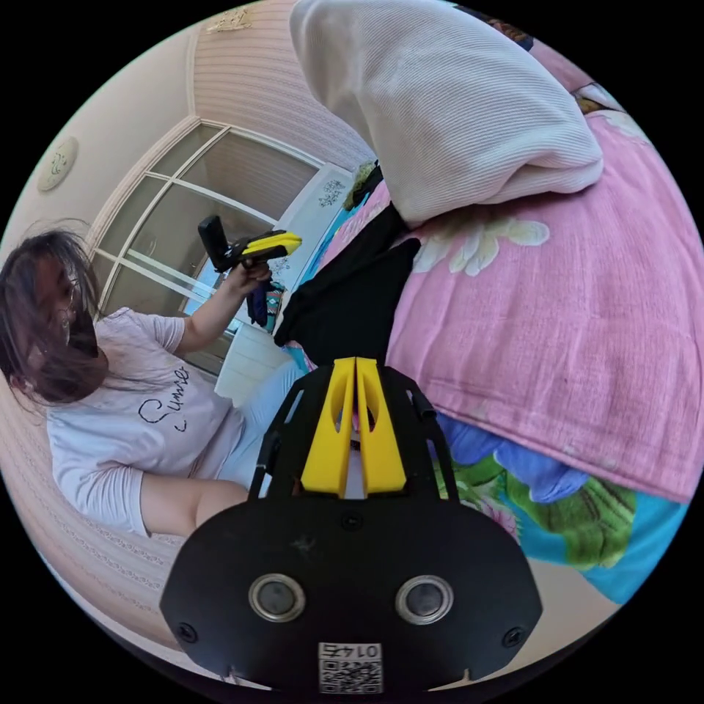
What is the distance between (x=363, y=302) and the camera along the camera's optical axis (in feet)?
1.12

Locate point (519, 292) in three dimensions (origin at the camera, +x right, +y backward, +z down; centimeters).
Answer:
(11.7, -11.3, -4.7)

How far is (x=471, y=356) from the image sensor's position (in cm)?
13.7

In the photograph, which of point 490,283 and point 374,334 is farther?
point 374,334

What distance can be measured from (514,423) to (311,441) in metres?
0.11

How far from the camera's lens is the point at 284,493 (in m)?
0.06

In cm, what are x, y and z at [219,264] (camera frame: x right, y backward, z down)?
(-27.7, -35.2, -19.7)

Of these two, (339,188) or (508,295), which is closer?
(508,295)

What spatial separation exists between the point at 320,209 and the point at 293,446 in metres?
2.47

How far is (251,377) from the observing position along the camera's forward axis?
199.7 centimetres

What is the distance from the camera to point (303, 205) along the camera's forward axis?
71.98 inches

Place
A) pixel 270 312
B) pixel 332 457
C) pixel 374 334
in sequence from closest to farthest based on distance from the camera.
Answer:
pixel 332 457
pixel 374 334
pixel 270 312

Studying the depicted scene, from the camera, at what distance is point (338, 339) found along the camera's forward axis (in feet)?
1.24

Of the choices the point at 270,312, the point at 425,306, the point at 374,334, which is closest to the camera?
the point at 425,306

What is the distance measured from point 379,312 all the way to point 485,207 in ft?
0.64

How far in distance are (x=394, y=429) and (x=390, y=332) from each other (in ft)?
0.63

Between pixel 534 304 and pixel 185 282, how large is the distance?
2.58 meters

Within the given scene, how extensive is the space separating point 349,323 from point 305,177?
2.79 metres

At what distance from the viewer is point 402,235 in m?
0.33

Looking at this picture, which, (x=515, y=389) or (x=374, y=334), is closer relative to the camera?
(x=515, y=389)

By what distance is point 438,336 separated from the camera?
6.96 inches

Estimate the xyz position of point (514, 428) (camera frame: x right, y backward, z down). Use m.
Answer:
(0.092, -0.093, 0.039)

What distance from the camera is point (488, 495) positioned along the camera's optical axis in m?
0.11
